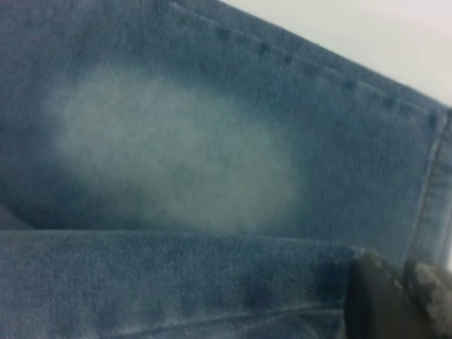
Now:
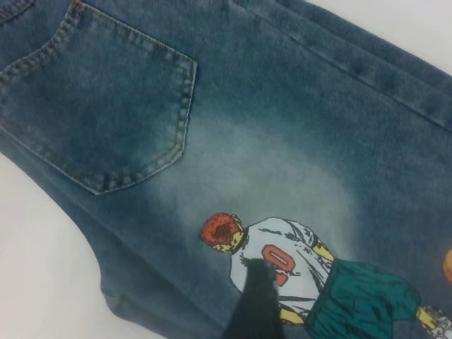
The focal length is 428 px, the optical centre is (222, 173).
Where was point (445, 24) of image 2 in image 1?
out of view
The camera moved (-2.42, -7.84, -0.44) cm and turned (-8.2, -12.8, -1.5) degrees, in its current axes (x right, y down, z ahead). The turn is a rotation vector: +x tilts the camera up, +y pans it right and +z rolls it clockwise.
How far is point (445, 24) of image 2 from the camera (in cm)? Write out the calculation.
In image 1: out of view, so can't triangulate
Estimated depth ≈ 28.5 cm
